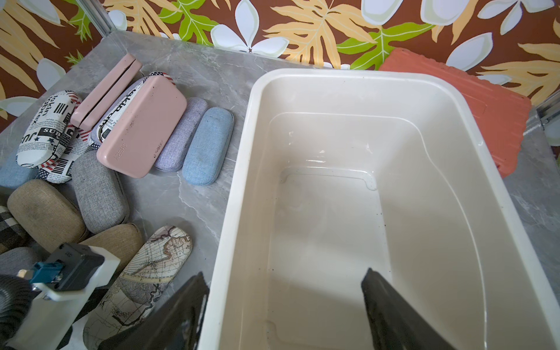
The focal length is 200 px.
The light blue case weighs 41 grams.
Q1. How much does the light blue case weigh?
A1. 41 grams

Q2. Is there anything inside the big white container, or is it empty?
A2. The white container looks empty.

Q3. How far is the surface at (267, 278) from where the picture was taken?
A3. approximately 284 mm

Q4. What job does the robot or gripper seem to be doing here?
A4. Probably moving cases into a bin

Q5. Please report the distance between the lens and the surface at (395, 91).
A5. approximately 226 mm

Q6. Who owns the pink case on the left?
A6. Can't tell from the photo

Q7. How far away does the tub located at (348, 74) sit from the point where this was shot?
A7. approximately 215 mm

Q8. Compute the norm of the vector from the tub located at (348, 74) to the surface at (197, 203).
A8. approximately 299 mm

